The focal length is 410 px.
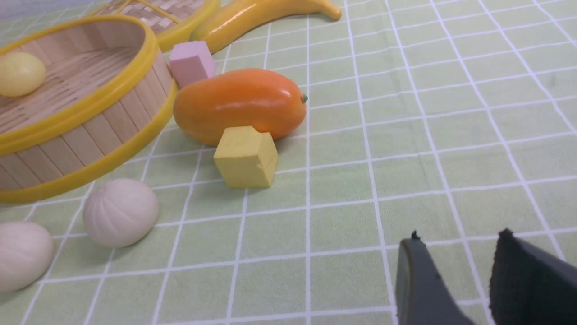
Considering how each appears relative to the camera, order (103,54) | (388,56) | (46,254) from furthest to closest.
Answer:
(103,54)
(388,56)
(46,254)

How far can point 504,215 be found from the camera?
0.25m

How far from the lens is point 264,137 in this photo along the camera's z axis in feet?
1.00

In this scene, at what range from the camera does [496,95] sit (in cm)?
33.3

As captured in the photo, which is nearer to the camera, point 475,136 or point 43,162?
point 475,136

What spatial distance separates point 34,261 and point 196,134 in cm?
14.9

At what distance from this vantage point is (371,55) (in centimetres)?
41.6

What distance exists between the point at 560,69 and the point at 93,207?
37.9 centimetres

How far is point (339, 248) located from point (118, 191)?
15.9 centimetres

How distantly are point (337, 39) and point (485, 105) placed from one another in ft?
0.61

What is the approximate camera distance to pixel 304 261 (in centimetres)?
26.1

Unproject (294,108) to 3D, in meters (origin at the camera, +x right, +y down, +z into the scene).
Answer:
(-0.002, -0.049, 0.321)

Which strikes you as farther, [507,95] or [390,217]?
[507,95]

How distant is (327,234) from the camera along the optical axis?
272 millimetres

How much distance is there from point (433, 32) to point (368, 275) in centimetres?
28.6

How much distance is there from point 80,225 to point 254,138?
0.16m

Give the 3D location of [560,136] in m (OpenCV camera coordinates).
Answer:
(0.186, -0.024, 0.289)

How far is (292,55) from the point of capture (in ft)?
1.48

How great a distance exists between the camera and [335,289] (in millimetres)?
243

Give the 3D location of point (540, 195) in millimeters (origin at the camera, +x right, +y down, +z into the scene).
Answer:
(153, 16, 259)

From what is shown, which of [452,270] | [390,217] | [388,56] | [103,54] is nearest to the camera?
[452,270]

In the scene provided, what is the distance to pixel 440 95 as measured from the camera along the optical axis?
349 millimetres
